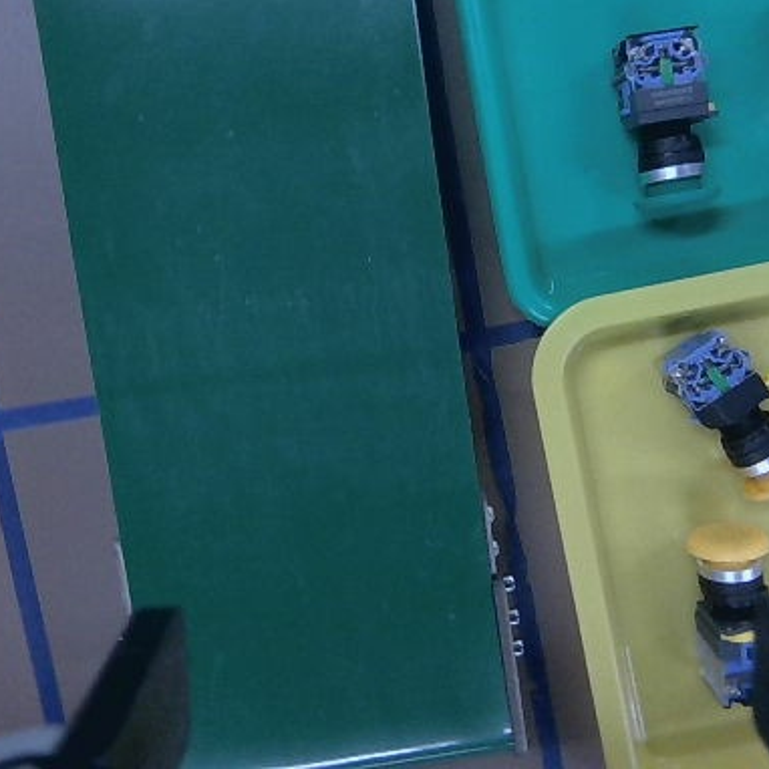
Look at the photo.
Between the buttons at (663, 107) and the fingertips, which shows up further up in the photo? the buttons at (663, 107)
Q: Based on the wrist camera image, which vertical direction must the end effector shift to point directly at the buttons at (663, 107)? up
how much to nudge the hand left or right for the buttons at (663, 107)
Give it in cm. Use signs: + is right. 11
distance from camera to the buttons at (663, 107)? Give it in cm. 41
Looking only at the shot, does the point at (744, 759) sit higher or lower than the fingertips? lower
